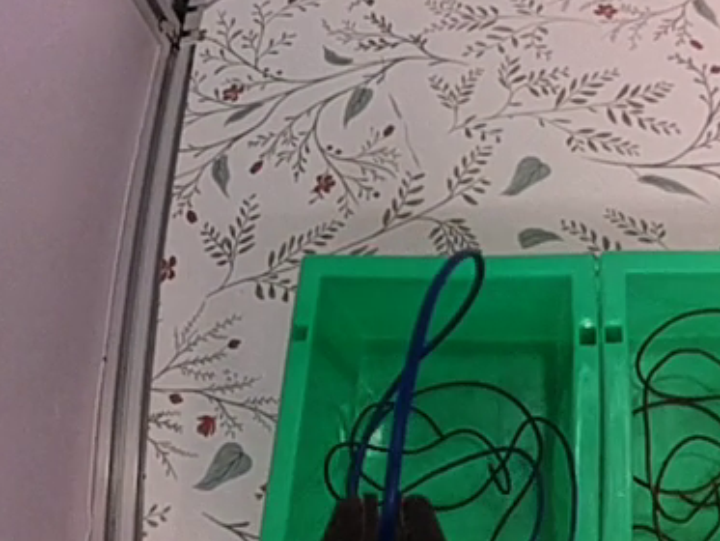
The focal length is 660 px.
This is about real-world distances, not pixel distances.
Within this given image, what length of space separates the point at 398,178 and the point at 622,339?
0.595 ft

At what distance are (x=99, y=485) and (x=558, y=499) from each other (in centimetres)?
25.8

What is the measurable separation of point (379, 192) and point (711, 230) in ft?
0.616

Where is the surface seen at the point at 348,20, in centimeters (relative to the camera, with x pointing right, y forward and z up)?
(-0.9, 43.9, 17.5)

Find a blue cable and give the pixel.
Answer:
(435, 335)

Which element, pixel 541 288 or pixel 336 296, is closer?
pixel 541 288

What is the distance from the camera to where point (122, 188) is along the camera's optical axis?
45.2 cm

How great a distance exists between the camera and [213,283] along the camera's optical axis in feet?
1.225

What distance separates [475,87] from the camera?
0.391 m

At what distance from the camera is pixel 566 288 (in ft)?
0.832

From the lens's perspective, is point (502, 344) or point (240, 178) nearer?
point (502, 344)

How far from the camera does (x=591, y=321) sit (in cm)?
23.6

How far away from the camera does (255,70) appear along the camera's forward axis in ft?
1.431

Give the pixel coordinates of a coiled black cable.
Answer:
[715, 468]

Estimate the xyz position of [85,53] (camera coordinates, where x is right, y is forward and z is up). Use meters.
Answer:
(-0.193, 0.415, 0.147)

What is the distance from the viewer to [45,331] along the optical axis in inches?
14.02

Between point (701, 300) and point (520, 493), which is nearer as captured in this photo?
point (701, 300)

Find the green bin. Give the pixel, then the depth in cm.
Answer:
(589, 294), 24.0 cm

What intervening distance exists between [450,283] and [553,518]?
0.122 metres

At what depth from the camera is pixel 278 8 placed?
46.0 cm
